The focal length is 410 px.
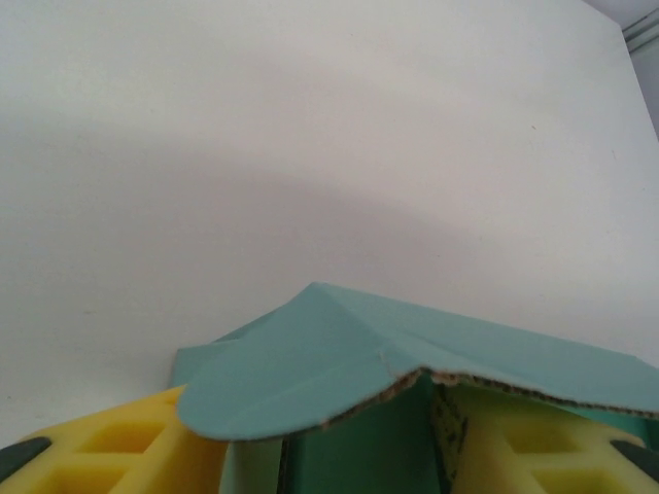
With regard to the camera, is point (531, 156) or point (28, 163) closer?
point (28, 163)

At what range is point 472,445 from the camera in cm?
6.7

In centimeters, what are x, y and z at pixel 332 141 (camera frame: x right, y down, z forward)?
(0.4, -6.2, 23.7)

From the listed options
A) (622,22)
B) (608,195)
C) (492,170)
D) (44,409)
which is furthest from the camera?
(622,22)

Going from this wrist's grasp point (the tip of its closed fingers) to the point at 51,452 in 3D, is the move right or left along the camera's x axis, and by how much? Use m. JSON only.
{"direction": "left", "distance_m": 0.044}

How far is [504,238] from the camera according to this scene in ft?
0.996

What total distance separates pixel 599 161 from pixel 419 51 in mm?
266

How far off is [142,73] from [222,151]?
0.163ft

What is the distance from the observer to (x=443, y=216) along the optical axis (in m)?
0.273

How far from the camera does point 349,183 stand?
236 mm

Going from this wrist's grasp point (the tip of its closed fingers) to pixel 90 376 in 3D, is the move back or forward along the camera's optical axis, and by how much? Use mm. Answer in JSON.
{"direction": "forward", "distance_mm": 52}

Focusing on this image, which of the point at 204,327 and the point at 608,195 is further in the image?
the point at 608,195

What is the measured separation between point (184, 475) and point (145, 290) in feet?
0.357

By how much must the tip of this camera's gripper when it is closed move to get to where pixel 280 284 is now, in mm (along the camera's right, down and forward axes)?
(-24, -16, 102)

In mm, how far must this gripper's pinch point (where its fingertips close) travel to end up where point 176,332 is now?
96

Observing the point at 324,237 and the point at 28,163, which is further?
the point at 324,237

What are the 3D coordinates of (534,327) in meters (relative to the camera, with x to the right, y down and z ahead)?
(0.154, 0.059, 0.296)

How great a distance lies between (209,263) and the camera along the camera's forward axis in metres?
0.179

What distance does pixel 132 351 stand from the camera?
155 millimetres

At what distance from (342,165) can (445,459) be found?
0.590 ft

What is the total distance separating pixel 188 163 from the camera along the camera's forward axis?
0.612 feet

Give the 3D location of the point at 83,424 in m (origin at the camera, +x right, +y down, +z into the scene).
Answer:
(-0.042, 0.031, 0.069)

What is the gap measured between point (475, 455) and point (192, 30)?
22.3 cm

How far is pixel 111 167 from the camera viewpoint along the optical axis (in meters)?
0.168

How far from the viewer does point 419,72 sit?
0.302 metres

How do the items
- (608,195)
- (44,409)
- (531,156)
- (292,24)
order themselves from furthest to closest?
1. (608,195)
2. (531,156)
3. (292,24)
4. (44,409)

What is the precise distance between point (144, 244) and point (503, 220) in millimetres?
255
